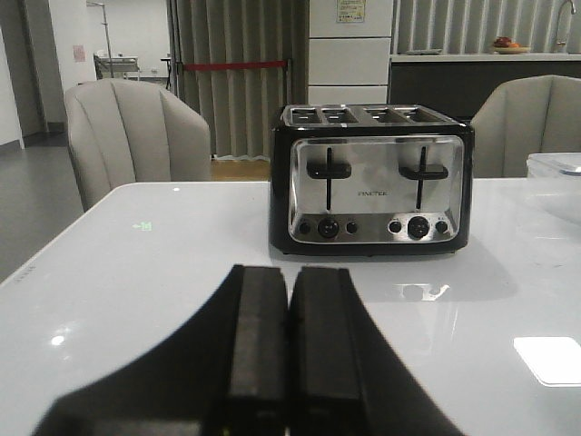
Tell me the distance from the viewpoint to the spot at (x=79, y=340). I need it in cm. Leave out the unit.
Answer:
43.0
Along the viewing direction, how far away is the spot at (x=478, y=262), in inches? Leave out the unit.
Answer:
22.9
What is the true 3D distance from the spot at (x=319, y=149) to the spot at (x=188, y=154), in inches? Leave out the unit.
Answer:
45.5
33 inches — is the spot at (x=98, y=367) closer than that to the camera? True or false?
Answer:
True.
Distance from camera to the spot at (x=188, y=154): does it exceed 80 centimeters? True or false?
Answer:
True.
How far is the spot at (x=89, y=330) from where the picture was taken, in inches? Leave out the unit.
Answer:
17.5
